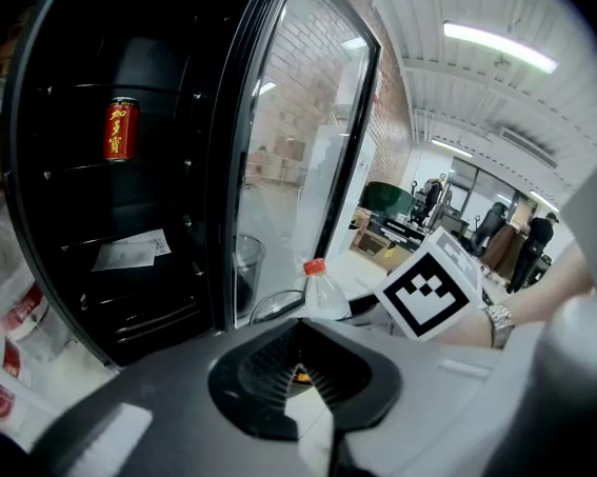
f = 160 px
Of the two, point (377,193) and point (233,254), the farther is point (377,193).
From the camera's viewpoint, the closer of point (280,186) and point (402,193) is point (280,186).
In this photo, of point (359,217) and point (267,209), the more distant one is point (359,217).
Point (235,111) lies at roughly 7.5 inches from the camera.
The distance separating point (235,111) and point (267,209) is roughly 8.2 inches.
